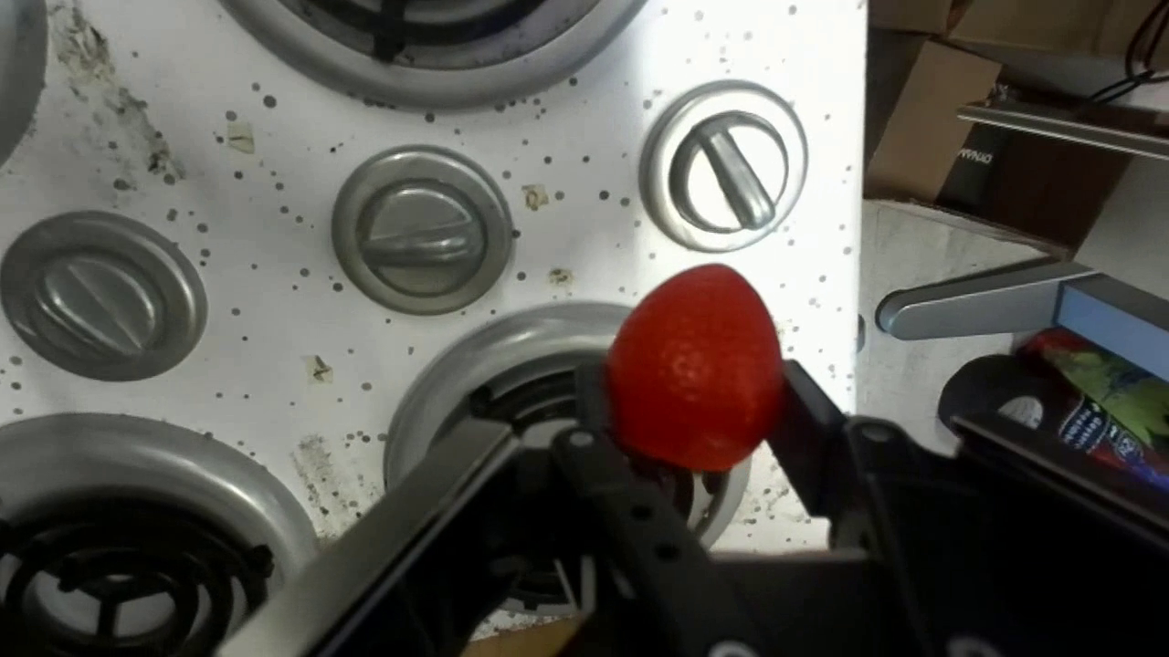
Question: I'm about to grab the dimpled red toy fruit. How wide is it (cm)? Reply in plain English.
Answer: I'd put it at 4.1 cm.

